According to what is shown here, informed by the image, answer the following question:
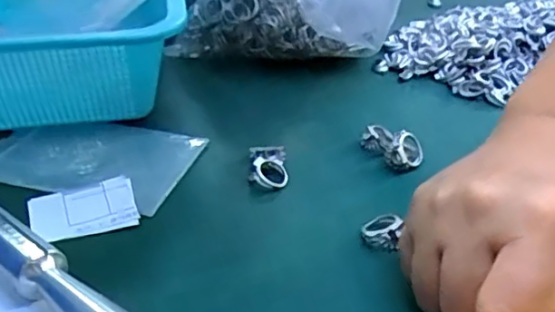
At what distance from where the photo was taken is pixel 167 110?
404 millimetres

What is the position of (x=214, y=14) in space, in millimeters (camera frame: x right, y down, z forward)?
(-49, -110, 462)

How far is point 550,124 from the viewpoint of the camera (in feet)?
0.843

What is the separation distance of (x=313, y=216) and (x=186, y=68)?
20.9 cm

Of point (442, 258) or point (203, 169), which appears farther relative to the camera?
point (203, 169)

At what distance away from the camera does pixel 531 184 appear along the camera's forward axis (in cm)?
22.2

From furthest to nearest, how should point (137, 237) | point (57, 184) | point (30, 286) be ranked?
point (57, 184)
point (137, 237)
point (30, 286)

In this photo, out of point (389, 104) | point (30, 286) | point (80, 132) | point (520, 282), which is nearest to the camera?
point (520, 282)

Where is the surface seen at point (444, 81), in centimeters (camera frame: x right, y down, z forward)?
(12.5, -5.6, 44.5)

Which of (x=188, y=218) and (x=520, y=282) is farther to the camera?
(x=188, y=218)

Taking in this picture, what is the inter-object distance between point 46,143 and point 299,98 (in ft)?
0.570

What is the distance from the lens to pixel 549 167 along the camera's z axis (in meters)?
0.230

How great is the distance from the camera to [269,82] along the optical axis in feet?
1.475

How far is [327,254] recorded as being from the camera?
29.8 cm

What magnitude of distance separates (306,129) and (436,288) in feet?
0.574

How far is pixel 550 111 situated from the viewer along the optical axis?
10.43 inches

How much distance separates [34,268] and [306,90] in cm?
24.0

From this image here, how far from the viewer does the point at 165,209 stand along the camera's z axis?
321 mm

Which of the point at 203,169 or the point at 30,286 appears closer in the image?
the point at 30,286

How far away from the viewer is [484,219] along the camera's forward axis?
0.219 m

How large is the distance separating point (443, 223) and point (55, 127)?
0.849 feet

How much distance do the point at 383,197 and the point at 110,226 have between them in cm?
14.8

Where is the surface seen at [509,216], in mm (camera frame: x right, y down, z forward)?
(83, 22, 215)
